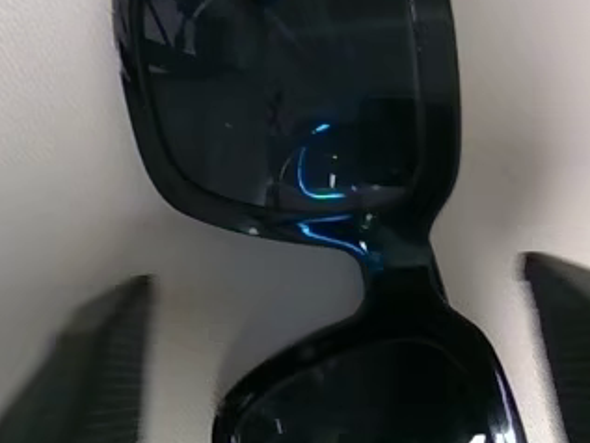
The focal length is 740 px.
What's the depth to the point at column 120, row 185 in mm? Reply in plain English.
About 125 mm.

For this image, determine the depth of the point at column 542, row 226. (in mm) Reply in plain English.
The camera is 138 mm from the point at column 542, row 226.

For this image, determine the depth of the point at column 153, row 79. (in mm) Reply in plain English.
Around 116 mm.

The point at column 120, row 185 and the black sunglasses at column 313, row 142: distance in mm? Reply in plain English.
approx 35 mm

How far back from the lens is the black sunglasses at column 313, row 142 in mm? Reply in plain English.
Around 114 mm.

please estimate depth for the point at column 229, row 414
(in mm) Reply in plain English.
Around 114 mm.

